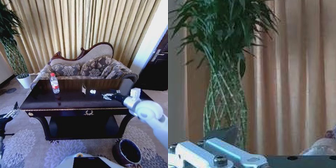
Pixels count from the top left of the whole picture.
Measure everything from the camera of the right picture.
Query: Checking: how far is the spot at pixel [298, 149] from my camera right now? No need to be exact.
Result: 2.5 metres
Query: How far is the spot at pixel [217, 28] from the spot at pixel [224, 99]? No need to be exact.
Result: 0.5 metres
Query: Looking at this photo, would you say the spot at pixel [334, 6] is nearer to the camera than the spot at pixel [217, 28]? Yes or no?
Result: no
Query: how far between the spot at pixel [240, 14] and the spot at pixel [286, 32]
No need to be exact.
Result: 0.7 metres
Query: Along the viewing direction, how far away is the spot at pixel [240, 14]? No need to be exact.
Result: 1.9 metres
